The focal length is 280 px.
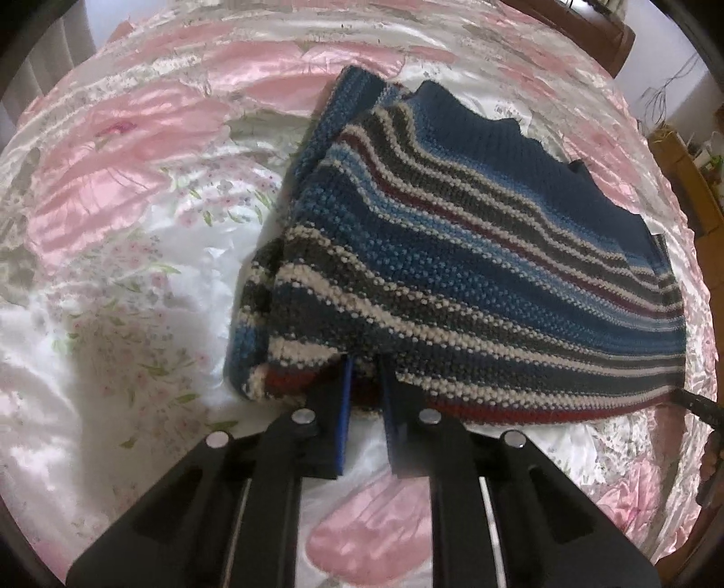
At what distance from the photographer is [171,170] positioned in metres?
0.128

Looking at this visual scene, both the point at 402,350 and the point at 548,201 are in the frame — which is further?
the point at 548,201

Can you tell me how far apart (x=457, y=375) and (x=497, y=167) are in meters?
0.163

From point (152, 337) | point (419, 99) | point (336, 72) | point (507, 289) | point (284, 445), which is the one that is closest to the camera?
point (284, 445)

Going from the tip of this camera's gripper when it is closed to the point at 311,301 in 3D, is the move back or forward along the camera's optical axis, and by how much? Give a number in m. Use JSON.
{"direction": "back", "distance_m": 0.020}

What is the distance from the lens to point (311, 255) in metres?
0.113

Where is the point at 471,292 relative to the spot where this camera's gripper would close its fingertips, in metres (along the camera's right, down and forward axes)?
(0.058, -0.037, 0.011)

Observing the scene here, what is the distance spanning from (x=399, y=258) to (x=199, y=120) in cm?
17.6

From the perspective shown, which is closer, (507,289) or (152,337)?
(152,337)

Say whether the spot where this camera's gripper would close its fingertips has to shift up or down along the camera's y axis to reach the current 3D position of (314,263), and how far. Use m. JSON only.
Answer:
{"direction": "up", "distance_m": 0.049}

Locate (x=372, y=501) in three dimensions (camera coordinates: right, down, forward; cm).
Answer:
(0.4, 9.3, 10.2)

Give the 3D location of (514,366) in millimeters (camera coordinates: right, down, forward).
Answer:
(83, 38, 133)

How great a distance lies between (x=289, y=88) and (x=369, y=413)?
9.46 inches

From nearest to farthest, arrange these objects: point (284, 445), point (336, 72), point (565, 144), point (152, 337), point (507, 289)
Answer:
point (284, 445), point (152, 337), point (507, 289), point (336, 72), point (565, 144)

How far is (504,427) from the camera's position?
4.78 inches

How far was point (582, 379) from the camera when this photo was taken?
5.65 inches

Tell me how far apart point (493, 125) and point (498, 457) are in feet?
0.870

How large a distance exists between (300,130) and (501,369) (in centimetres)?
19.8

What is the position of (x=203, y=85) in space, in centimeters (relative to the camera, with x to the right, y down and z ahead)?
(-13.7, -18.3, 15.6)

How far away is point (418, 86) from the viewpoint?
0.699 feet

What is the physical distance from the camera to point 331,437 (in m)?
0.070

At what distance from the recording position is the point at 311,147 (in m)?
0.148

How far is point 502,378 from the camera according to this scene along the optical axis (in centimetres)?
12.9

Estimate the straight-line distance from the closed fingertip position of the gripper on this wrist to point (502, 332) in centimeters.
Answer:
8.0

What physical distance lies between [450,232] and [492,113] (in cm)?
20.5

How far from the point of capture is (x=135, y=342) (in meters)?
0.095

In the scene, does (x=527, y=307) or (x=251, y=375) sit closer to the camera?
(x=251, y=375)
